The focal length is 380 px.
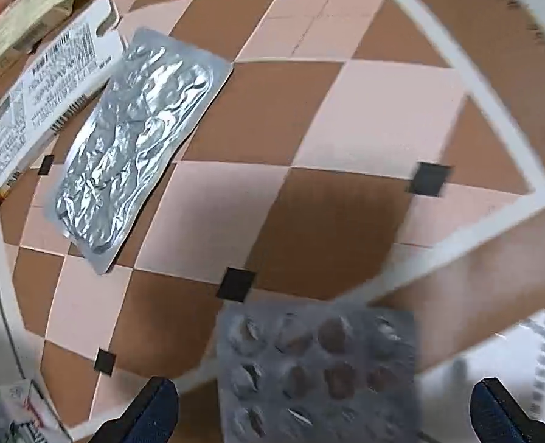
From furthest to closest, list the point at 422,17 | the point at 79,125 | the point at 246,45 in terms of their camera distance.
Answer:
the point at 79,125, the point at 246,45, the point at 422,17

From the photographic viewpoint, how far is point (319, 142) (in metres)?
0.146

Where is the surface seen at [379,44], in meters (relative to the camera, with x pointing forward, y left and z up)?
(0.144, -0.043, 0.078)

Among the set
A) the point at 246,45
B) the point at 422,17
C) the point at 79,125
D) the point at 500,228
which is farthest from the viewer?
the point at 79,125

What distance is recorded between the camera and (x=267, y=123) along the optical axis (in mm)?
155

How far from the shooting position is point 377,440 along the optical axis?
0.400ft

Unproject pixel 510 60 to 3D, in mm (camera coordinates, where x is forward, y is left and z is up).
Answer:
(125, -96, 73)

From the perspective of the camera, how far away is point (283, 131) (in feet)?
0.499

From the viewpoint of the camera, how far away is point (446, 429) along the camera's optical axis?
4.53 inches

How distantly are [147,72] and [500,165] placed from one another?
0.166 m

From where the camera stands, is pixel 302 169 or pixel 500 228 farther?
pixel 302 169

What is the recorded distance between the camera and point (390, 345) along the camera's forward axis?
12.1 cm

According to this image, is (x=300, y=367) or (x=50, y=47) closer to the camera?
(x=300, y=367)

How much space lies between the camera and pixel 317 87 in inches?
5.91

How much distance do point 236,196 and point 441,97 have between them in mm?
92

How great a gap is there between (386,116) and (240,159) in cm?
6.2

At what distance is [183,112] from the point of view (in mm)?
164

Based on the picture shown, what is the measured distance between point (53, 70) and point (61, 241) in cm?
11.6

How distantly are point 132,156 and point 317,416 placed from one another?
14.1 cm

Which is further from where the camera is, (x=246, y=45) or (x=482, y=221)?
(x=246, y=45)

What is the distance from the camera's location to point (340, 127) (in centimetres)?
14.4

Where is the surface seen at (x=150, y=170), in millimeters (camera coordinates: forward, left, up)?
(166, 56, 24)

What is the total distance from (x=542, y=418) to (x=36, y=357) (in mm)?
267
